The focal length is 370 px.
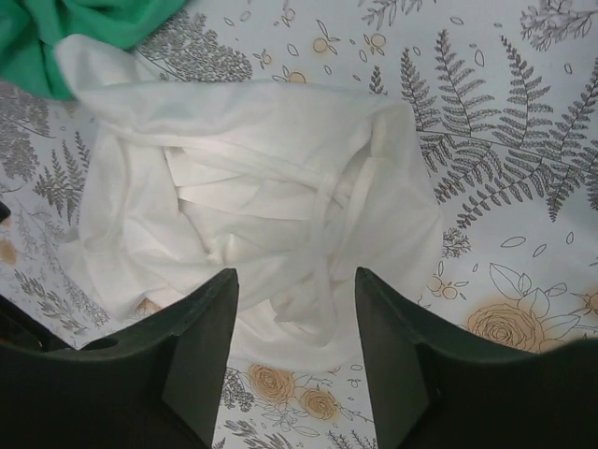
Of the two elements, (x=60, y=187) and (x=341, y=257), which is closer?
(x=341, y=257)

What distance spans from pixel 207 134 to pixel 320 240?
0.103 m

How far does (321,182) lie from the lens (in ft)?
0.698

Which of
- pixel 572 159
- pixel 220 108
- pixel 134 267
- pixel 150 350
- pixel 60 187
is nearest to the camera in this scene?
pixel 150 350

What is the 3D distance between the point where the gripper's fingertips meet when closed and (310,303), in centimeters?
6.6

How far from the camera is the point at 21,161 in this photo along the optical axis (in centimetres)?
34.1

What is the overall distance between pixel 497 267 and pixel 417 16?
144mm

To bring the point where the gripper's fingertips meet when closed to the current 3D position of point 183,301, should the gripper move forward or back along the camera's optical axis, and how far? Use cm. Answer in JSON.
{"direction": "back", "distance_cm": 4.5}

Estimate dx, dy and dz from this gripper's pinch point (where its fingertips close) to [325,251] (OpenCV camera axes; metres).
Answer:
(0.016, -0.007, 0.054)

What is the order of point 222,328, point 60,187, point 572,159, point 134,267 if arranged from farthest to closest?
1. point 60,187
2. point 134,267
3. point 572,159
4. point 222,328

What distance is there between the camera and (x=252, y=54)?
0.760 ft

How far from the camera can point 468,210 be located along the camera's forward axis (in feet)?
0.675

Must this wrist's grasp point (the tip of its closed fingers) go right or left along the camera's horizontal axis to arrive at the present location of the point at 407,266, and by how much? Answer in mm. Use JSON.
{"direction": "right", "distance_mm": 61}

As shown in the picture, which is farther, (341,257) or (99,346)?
(341,257)

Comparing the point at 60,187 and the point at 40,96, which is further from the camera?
the point at 60,187

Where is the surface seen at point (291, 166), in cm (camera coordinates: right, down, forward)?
(-0.5, -3.8, 22.6)

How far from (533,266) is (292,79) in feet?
0.577

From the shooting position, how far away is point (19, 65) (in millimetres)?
275

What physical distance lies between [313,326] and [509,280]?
0.396 ft

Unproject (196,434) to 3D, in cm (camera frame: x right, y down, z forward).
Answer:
(-2.6, 5.2, 9.1)

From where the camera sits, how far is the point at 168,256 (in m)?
0.249

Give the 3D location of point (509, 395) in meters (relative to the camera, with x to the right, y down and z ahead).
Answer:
(0.027, 0.021, 0.046)

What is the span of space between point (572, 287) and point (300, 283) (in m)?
0.147

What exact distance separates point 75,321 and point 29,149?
0.564 feet

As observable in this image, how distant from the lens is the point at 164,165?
254 millimetres

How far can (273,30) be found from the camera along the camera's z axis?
22.2 cm

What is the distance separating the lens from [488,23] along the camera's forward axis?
181 millimetres
